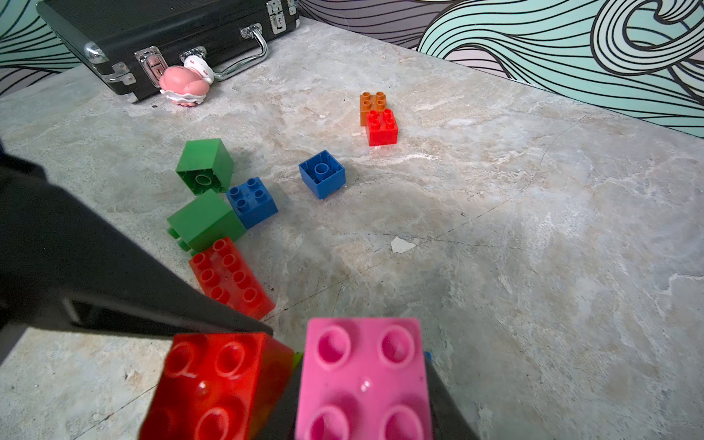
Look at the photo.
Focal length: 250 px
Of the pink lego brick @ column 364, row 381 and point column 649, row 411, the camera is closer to the pink lego brick @ column 364, row 381.
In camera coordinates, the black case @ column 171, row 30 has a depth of 31.7cm.
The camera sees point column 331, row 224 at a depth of 22.3cm.
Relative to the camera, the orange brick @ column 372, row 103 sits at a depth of 30.1cm.
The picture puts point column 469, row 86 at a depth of 35.6cm.
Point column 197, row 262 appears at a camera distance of 18.6cm.
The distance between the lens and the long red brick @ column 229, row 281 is 17.9cm.
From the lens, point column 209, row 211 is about 19.8cm away.
